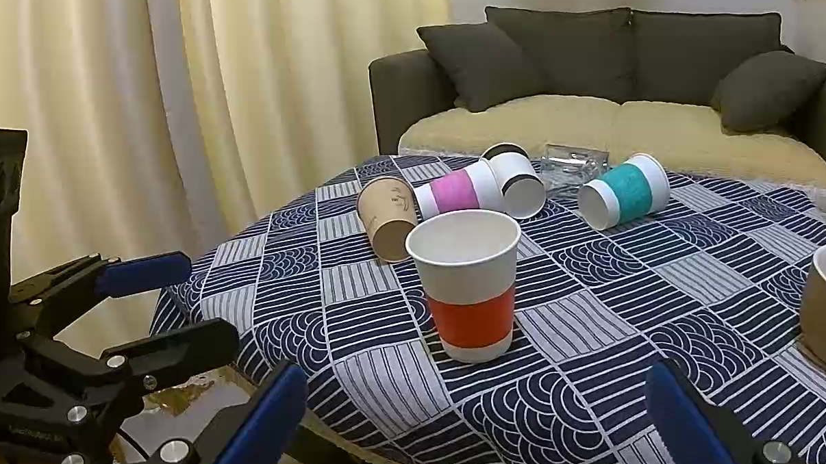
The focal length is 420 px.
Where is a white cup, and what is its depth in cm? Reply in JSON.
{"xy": [520, 183], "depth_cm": 47.4}
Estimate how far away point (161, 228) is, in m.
0.750
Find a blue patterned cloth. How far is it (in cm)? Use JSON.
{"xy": [614, 342], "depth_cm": 29.2}
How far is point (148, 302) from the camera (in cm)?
76.4
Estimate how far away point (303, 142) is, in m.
1.164
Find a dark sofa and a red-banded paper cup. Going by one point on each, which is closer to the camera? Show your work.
Dark sofa: pixel (614, 68), depth ≈ 127.7 cm
Red-banded paper cup: pixel (468, 281), depth ≈ 24.9 cm
Comparison: 24.9 < 127.7
Answer: red-banded paper cup
